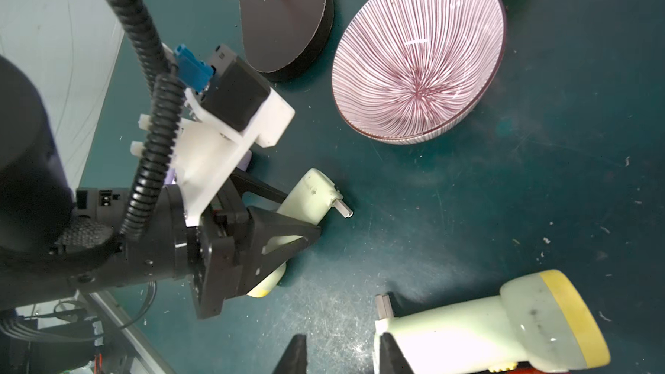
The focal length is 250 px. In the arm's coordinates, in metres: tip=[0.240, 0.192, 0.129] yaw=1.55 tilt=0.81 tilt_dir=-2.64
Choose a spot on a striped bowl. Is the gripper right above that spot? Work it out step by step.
Striped bowl: pixel (416, 61)
Where the gripper would land: (409, 305)
Gap right in the picture ≈ 0.021 m
Gap up in the picture ≈ 0.184 m
Picture right, in the arm's axes = (cos(yaw), sin(yaw)) = (cos(1.55), sin(1.55)) = (0.021, 1.000)
Picture up, in the arm's axes = (-sin(yaw), cos(yaw)) = (-1.000, 0.021)
Move = gap right · picture right + gap up · picture up = 0.021 · (0.021, 1.000) + 0.184 · (-1.000, 0.021) = (-0.184, 0.025) m
Goal = tip + move = (0.240, 0.192) + (-0.184, 0.025) = (0.056, 0.217) m
Length of the move = √((-0.184)² + 0.025²) = 0.186 m
Lined up (within 0.02 m)? 0.186 ≥ 0.02, so no
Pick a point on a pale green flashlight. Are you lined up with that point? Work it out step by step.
Pale green flashlight: pixel (312, 195)
Where the gripper would land: (409, 305)
Gap right in the picture ≈ -0.071 m
Gap up in the picture ≈ 0.085 m
Picture right, in the arm's axes = (cos(yaw), sin(yaw)) = (cos(1.55), sin(1.55)) = (0.021, 1.000)
Picture up, in the arm's axes = (-sin(yaw), cos(yaw)) = (-1.000, 0.021)
Move = gap right · picture right + gap up · picture up = -0.071 · (0.021, 1.000) + 0.085 · (-1.000, 0.021) = (-0.086, -0.069) m
Goal = tip + move = (0.240, 0.192) + (-0.086, -0.069) = (0.154, 0.123) m
Length of the move = √((-0.086)² + (-0.069)²) = 0.110 m
Lined up (within 0.02 m)? 0.110 ≥ 0.02, so no
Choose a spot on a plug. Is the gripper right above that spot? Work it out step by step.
Plug: pixel (344, 210)
Where the gripper would land: (409, 305)
Gap right in the picture ≈ -0.052 m
Gap up in the picture ≈ 0.075 m
Picture right, in the arm's axes = (cos(yaw), sin(yaw)) = (cos(1.55), sin(1.55)) = (0.021, 1.000)
Picture up, in the arm's axes = (-sin(yaw), cos(yaw)) = (-1.000, 0.021)
Move = gap right · picture right + gap up · picture up = -0.052 · (0.021, 1.000) + 0.075 · (-1.000, 0.021) = (-0.076, -0.050) m
Goal = tip + move = (0.240, 0.192) + (-0.076, -0.050) = (0.164, 0.142) m
Length of the move = √((-0.076)² + (-0.050)²) = 0.091 m
Lined up (within 0.02 m)? 0.091 ≥ 0.02, so no
